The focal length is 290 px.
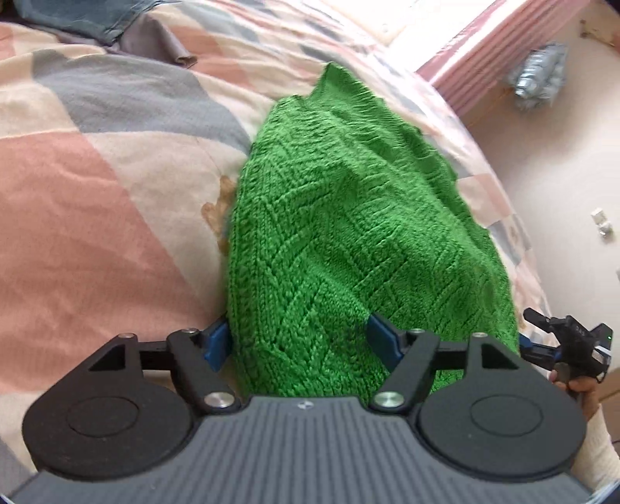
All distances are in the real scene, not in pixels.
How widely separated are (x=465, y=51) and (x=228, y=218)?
2.122 m

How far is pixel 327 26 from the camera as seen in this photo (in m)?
0.679

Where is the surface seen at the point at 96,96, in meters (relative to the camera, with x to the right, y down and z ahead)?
(-0.123, -0.088, 0.119)

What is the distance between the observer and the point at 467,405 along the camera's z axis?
52 mm

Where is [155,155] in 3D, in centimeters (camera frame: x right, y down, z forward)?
(-7.6, -4.7, 12.8)

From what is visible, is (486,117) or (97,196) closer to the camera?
(97,196)

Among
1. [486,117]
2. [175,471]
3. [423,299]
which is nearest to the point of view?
[175,471]

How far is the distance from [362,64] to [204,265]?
699 millimetres

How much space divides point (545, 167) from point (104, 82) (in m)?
2.220

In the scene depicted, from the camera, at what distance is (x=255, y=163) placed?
17.7cm

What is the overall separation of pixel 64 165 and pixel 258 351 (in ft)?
0.396

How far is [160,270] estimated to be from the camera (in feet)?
0.359

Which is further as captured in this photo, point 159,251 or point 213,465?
point 159,251

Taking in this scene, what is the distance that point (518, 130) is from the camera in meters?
1.590

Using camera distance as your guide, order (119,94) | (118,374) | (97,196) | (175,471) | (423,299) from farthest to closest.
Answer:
(423,299) → (119,94) → (97,196) → (118,374) → (175,471)

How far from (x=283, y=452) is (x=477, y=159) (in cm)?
78.7

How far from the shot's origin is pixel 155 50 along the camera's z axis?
0.686 feet

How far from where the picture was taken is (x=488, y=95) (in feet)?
5.377

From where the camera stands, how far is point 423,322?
18.6 cm

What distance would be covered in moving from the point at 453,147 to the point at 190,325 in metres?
0.678

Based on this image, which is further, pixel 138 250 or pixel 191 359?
pixel 138 250

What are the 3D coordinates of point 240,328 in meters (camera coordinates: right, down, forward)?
(-0.028, 0.036, 0.120)

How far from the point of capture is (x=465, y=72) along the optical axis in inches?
59.39
